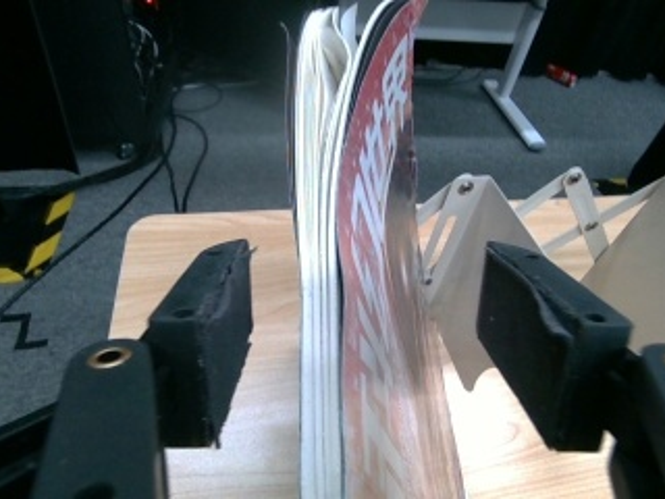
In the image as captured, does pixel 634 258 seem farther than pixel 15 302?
No

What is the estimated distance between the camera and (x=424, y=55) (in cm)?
212.4

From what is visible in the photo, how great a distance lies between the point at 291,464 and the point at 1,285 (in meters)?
1.104

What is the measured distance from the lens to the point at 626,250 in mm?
332

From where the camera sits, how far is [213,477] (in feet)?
0.932

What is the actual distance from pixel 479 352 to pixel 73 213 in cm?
128.0

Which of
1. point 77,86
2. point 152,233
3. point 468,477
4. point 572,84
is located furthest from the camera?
point 572,84

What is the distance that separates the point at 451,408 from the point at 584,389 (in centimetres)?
28.0

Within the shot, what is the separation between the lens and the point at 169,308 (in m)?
0.071

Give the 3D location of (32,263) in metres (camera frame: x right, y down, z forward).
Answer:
(-0.756, 0.034, 1.112)

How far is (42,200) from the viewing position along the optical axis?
1.252 m

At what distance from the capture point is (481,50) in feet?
6.968

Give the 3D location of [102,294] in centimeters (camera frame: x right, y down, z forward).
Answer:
(-56.3, 11.0, 109.1)

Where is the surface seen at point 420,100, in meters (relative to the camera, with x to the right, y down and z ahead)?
(0.374, -0.629, 1.917)

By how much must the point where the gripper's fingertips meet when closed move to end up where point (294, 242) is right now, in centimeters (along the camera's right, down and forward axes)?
(-4.3, -1.4, 31.2)

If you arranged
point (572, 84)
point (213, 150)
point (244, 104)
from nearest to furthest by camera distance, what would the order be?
1. point (213, 150)
2. point (244, 104)
3. point (572, 84)

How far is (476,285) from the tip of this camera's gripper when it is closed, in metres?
0.200

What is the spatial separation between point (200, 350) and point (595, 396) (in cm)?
6.3

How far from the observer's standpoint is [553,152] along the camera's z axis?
69.15 inches

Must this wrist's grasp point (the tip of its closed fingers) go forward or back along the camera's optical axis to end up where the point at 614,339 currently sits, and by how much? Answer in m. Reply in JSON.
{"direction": "back", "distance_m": 0.044}

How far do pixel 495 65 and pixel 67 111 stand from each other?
1.848m

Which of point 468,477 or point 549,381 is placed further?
point 468,477

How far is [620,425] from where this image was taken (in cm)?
6.9

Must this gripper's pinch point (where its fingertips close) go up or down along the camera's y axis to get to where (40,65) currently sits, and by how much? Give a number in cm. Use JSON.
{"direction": "up", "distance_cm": 42.6}

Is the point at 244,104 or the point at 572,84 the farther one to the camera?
the point at 572,84

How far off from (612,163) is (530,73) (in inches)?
27.66

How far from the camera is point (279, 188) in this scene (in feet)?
4.690
